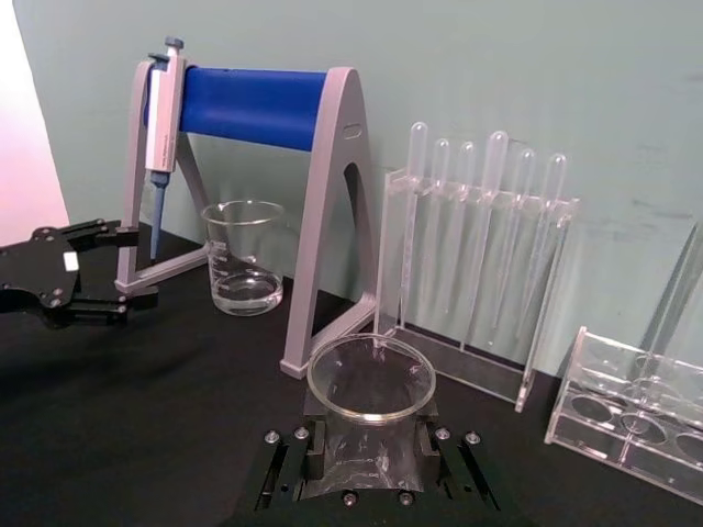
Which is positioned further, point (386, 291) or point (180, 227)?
point (180, 227)

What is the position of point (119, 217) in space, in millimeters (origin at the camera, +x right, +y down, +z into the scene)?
(-445, -89, 833)

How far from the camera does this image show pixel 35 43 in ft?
2.587

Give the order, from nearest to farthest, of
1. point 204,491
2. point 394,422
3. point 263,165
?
point 394,422, point 204,491, point 263,165

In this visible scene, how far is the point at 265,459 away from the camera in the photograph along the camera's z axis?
0.129m

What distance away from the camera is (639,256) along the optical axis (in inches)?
13.81

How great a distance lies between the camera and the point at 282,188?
1.857ft

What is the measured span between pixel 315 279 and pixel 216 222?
0.139 m

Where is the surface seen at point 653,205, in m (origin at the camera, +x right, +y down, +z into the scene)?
(0.237, -0.045, 0.334)

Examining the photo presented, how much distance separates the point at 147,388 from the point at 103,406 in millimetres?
37

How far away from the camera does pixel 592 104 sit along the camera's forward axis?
1.096 feet

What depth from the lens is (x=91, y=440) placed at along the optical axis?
1.094ft

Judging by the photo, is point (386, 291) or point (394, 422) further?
point (386, 291)

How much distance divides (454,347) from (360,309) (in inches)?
4.50

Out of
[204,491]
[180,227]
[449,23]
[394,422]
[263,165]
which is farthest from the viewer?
[180,227]

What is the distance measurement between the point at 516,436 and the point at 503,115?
10.71 inches

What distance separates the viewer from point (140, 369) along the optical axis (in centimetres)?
41.1

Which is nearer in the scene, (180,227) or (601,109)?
(601,109)

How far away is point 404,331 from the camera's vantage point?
47.0cm

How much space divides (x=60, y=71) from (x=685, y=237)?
3.131 feet

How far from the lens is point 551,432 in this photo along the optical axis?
1.126 feet

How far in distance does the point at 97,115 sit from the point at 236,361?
23.18 inches

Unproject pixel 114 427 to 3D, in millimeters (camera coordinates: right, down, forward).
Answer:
(-189, 132, 346)
